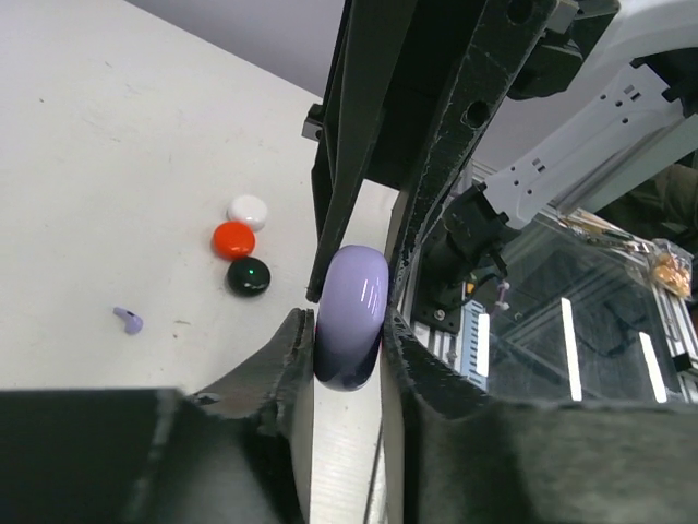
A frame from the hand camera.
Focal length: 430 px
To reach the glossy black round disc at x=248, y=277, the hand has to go left.
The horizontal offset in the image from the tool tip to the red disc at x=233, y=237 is 13.6 cm to the left.
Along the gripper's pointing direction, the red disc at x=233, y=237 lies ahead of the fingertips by 25.7 cm.
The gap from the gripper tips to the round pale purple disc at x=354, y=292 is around 2.7 cm.
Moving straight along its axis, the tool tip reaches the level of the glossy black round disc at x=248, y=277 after 20.8 cm.
